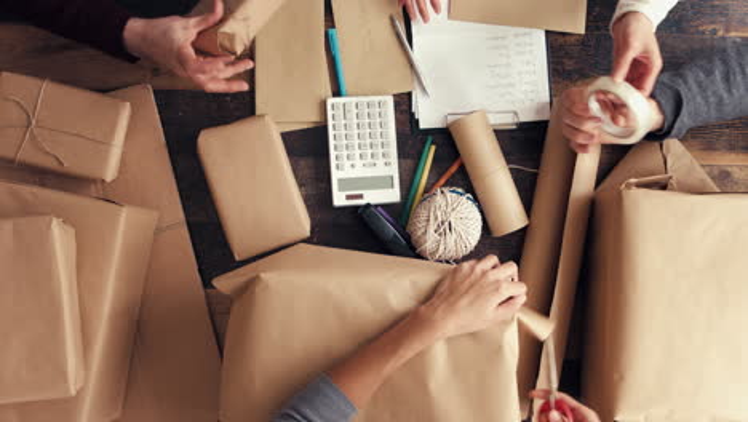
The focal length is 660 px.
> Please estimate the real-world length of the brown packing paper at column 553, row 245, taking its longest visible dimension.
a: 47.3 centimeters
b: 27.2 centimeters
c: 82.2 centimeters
a
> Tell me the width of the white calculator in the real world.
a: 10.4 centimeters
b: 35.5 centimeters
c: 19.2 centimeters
a
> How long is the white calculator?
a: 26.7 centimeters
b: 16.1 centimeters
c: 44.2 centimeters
b
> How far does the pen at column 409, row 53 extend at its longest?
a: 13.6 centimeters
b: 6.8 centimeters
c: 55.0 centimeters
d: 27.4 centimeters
a
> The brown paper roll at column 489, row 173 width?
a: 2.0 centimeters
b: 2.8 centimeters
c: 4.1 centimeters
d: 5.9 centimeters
d
